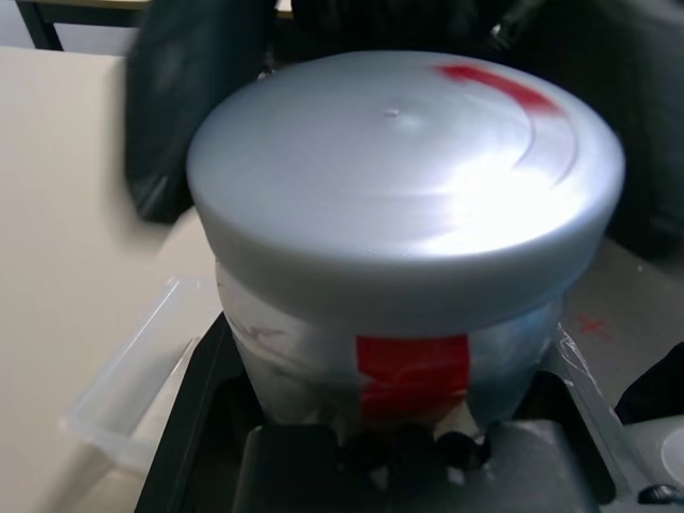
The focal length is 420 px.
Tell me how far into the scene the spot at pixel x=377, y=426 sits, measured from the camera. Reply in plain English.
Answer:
Depth: 0.069 m.
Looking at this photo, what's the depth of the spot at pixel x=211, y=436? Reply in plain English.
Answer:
0.075 m from the camera.
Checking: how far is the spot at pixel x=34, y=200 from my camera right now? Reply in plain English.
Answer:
I'd estimate 0.347 m.
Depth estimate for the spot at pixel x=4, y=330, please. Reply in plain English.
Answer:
About 0.248 m from the camera.
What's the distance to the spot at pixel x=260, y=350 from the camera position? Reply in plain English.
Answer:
It's 0.070 m away.
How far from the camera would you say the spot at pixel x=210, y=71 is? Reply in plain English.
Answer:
That's 0.072 m.
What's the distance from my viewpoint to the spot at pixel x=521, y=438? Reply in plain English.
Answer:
It's 0.062 m away.
